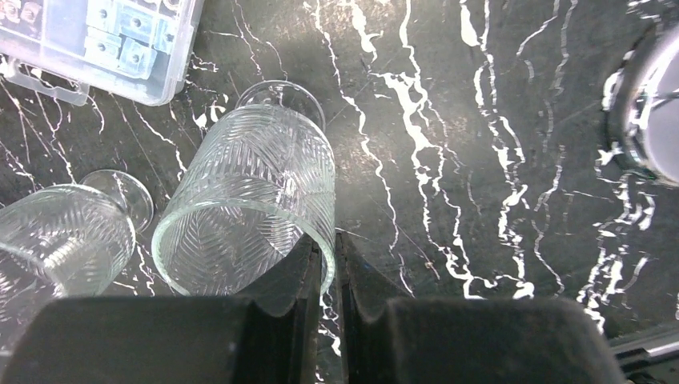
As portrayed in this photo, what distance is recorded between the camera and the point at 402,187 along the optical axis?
27.5cm

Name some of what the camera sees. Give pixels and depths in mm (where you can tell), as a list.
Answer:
- clear ribbed wine glass (247, 200)
- black marbled tabletop (481, 160): 270 mm

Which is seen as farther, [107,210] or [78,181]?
[78,181]

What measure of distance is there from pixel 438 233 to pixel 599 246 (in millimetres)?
154

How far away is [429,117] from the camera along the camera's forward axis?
0.836ft

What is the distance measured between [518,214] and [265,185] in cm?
24.7

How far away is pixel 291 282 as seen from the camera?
0.09 m

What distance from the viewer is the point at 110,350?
31mm

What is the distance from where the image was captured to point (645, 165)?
26.6cm

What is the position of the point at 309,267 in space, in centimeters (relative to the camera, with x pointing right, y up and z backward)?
(-0.7, -2.1, -9.9)

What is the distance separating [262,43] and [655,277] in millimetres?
411

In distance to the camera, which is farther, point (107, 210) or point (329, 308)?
point (329, 308)

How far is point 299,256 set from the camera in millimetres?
109

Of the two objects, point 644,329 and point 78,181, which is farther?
point 644,329

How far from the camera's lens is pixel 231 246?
0.16 m

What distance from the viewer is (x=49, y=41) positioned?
0.18 metres

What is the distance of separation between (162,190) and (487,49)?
0.845 ft

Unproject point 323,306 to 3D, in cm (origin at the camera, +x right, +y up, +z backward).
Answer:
(-0.8, -10.1, -31.4)
